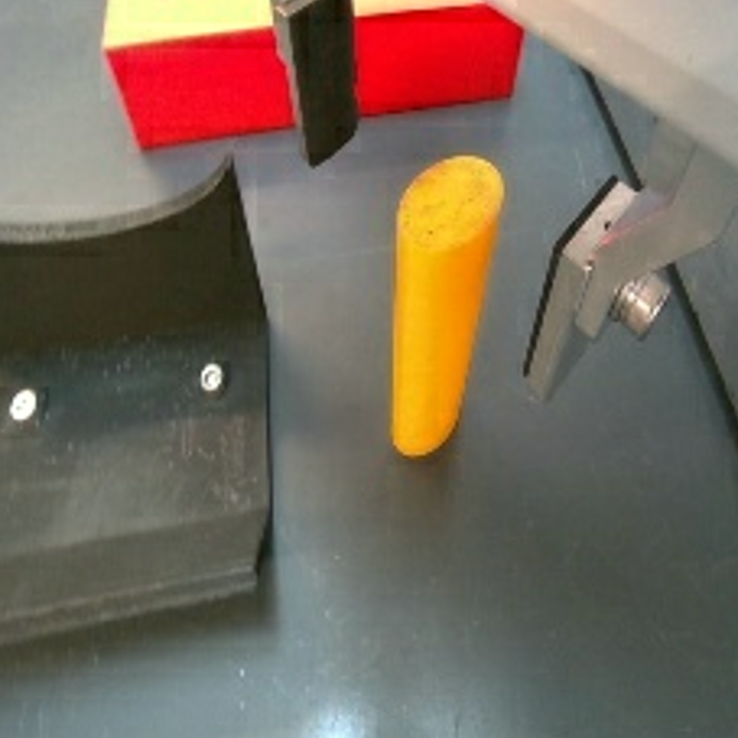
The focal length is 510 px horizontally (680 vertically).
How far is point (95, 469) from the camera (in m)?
0.201
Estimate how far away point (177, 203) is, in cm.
19.0
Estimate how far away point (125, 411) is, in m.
0.213
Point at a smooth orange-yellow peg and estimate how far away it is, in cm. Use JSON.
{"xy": [450, 219], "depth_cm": 13.9}
